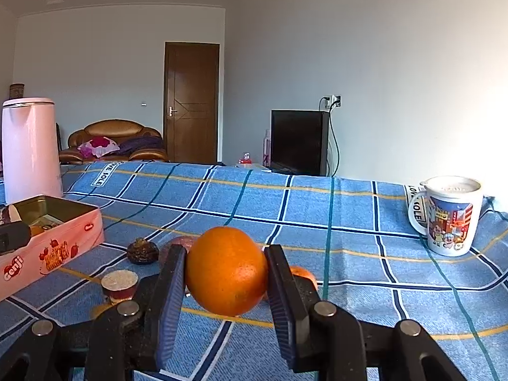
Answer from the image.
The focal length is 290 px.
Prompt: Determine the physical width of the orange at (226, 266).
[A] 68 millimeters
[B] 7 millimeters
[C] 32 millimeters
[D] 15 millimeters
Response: C

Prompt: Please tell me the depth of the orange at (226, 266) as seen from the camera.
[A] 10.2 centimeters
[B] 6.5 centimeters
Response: A

